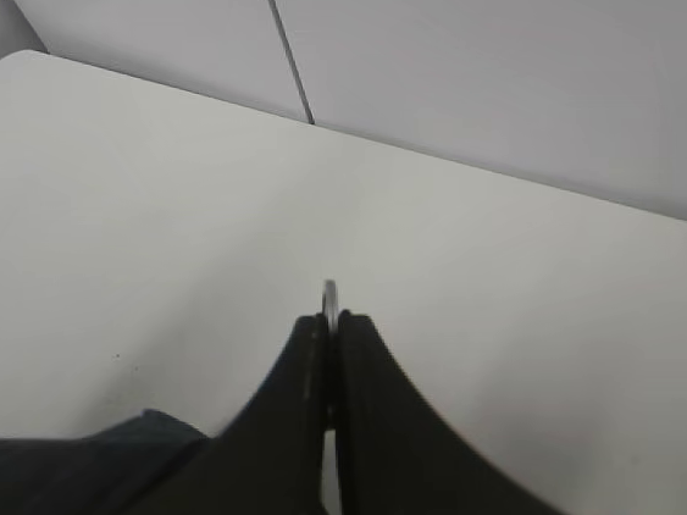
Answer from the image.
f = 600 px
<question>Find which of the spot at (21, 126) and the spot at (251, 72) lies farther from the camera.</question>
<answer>The spot at (21, 126)</answer>
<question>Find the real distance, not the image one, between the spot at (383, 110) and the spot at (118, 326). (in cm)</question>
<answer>22.5 cm</answer>
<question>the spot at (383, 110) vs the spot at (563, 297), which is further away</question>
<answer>The spot at (383, 110)</answer>
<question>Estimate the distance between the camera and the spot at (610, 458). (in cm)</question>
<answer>27.1 cm</answer>
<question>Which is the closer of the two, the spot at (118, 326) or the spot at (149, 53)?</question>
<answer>The spot at (118, 326)</answer>
